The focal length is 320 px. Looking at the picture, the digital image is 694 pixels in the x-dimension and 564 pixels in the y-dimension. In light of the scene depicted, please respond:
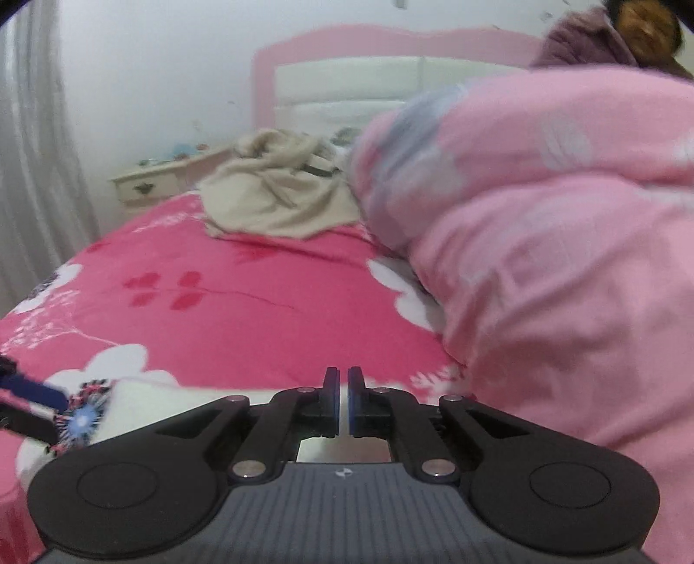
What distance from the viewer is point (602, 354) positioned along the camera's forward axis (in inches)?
3.50

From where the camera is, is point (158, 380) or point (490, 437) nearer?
point (490, 437)

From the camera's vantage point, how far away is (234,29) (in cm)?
104.7

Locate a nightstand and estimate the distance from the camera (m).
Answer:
(147,186), 1.194 m

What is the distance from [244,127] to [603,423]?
162.6 centimetres

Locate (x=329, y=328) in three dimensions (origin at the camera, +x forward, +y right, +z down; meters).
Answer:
(0.357, -0.016, 0.036)

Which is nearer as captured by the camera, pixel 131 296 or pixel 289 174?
pixel 131 296

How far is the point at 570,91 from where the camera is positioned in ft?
0.52

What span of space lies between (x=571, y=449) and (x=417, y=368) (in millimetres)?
246

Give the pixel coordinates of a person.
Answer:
(608,39)

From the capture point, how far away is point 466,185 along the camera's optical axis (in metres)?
0.25

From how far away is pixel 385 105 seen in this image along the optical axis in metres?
1.08

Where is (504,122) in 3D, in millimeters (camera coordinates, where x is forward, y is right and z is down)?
(205, 125, -136)

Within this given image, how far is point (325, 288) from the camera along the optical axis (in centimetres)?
42.1

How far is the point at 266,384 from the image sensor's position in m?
0.29

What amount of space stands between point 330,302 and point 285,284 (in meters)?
0.08

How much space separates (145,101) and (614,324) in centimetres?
193.4

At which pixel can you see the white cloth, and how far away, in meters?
(182, 401), 0.194 meters

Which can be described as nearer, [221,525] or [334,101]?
[221,525]

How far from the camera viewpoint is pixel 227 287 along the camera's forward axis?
0.44 metres

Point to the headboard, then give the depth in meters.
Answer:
(347, 87), 1.084 meters
